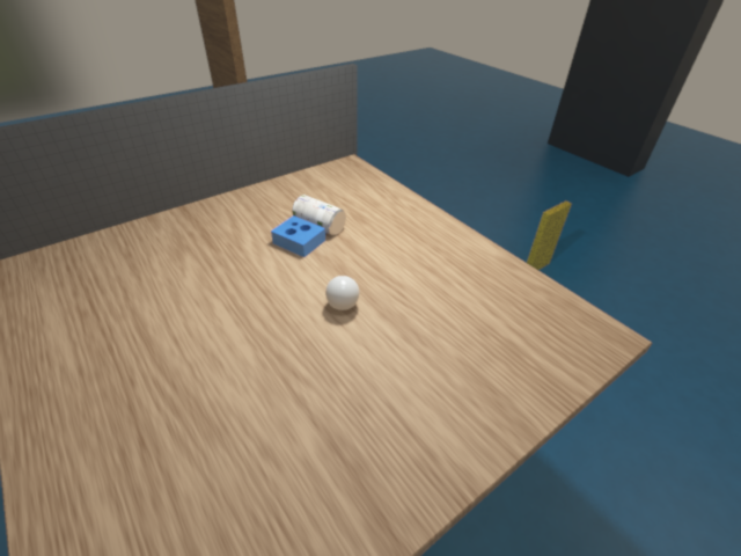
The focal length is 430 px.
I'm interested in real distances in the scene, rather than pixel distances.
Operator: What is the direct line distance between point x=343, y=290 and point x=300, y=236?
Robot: 23.0 cm.
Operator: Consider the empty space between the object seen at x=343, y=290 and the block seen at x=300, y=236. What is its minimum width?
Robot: 14.6 cm.
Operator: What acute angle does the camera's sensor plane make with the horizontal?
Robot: 49°.
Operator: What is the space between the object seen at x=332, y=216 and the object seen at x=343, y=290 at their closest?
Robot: 19.2 cm.
